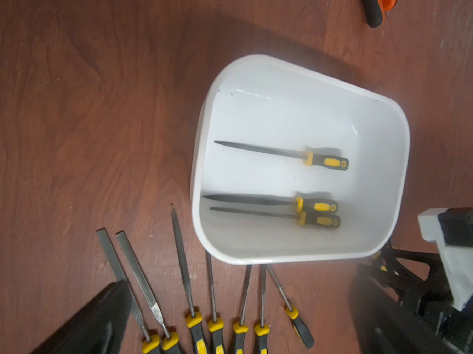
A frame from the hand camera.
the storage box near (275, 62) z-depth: 20.0 centimeters
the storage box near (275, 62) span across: 16.6 centimeters
